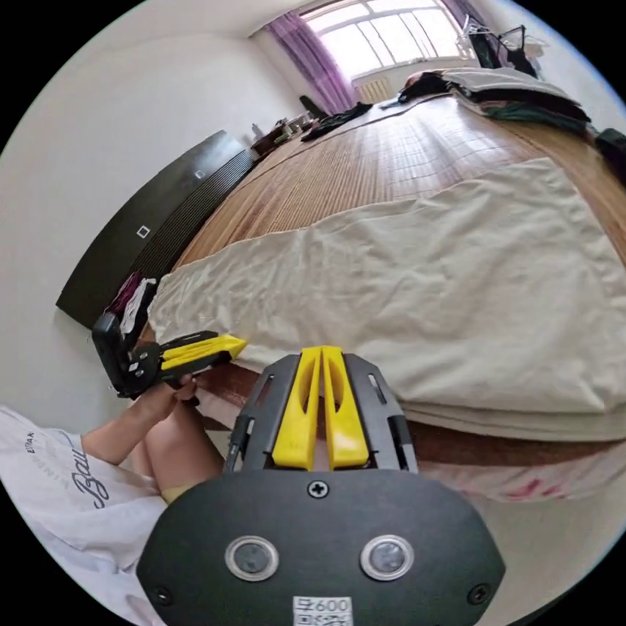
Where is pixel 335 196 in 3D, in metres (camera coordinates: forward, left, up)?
(0.346, -0.039, 0.214)

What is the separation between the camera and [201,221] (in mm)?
1270

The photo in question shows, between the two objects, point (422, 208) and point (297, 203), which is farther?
point (297, 203)

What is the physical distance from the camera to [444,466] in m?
0.10

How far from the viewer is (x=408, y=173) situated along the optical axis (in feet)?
0.89

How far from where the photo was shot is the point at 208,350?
20.4 centimetres

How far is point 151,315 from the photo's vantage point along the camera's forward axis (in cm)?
57.6

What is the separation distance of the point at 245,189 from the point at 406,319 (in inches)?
40.17

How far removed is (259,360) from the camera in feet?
0.71

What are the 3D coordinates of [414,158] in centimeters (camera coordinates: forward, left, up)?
(29.0, -18.0, 28.4)

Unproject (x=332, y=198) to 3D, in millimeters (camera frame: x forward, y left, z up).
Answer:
(346, -34, 209)

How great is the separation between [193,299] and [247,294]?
0.660 ft

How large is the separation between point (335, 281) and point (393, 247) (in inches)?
2.81

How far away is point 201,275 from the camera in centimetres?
47.2

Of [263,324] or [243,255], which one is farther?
[243,255]

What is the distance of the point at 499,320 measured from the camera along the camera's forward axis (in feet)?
0.35

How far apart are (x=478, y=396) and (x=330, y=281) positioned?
0.17 m

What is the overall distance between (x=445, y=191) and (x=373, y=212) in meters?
0.10

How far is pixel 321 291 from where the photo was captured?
0.22 meters

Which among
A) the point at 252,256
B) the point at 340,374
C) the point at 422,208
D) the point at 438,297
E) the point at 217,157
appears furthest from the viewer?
the point at 217,157

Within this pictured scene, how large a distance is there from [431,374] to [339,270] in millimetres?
144

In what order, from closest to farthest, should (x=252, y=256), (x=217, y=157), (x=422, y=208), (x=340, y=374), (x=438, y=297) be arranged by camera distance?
(x=340, y=374) → (x=438, y=297) → (x=422, y=208) → (x=252, y=256) → (x=217, y=157)
